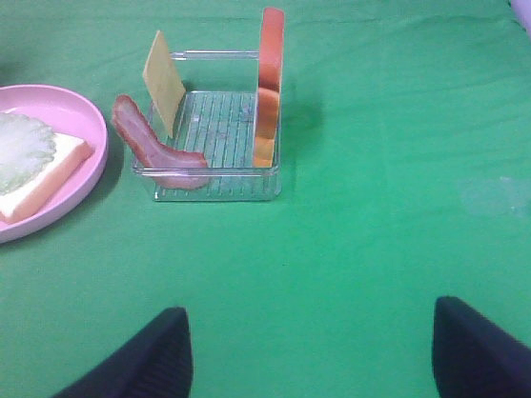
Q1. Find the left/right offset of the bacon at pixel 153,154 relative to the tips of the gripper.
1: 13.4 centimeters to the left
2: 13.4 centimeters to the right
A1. 1

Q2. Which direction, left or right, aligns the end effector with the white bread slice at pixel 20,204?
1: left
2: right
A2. 1

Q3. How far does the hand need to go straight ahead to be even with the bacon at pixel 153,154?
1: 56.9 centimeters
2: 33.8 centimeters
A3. 2

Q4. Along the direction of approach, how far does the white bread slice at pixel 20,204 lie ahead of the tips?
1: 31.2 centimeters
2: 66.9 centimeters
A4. 1

